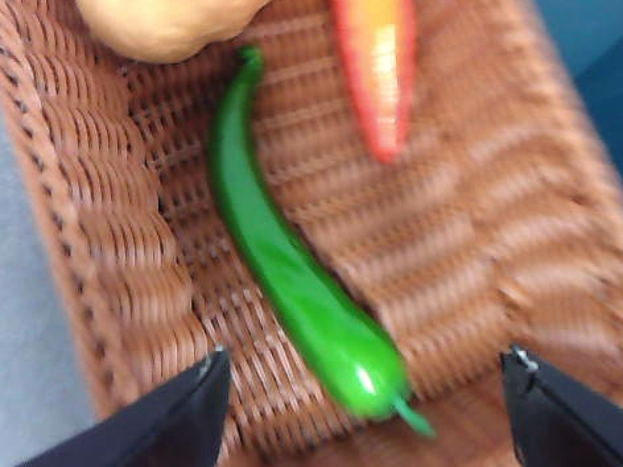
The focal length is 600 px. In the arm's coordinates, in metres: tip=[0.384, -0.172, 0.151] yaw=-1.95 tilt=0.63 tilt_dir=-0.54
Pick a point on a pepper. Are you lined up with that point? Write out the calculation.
Pepper: at (351, 354)
Going straight down, the gripper lands at: (339, 384)
Gap right in the image ~ 0.005 m
Gap up in the image ~ 0.011 m
Image right, in the arm's axes = (cos(yaw), sin(yaw)) = (cos(-1.95), sin(-1.95)) = (-0.370, -0.929)
Image up, in the arm's axes = (-sin(yaw), cos(yaw)) = (0.929, -0.370)
Move = gap right * image right + gap up * image up = 0.005 * (-0.370, -0.929) + 0.011 * (0.929, -0.370) = (0.008, -0.009) m
Goal = tip + move = (0.384, -0.172) + (0.008, -0.009) = (0.392, -0.181) m
Distance to move = sqrt(0.008**2 + (-0.009)**2) = 0.012 m
Lined up (within 0.02 m)? 0.012 < 0.02, so yes
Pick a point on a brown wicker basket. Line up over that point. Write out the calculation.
Brown wicker basket: at (498, 235)
Going straight down, the gripper lands at: (339, 384)
Gap right in the image ~ 0.073 m
Gap up in the image ~ 0.067 m
Image right, in the arm's axes = (cos(yaw), sin(yaw)) = (cos(-1.95), sin(-1.95)) = (-0.370, -0.929)
Image up, in the arm's axes = (-sin(yaw), cos(yaw)) = (0.929, -0.370)
Move = gap right * image right + gap up * image up = 0.073 * (-0.370, -0.929) + 0.067 * (0.929, -0.370) = (0.035, -0.093) m
Goal = tip + move = (0.384, -0.172) + (0.035, -0.093) = (0.419, -0.265) m
Distance to move = sqrt(0.035**2 + (-0.093)**2) = 0.099 m
Lined up to begin with (within 0.02 m)? 0.099 >= 0.02, so no
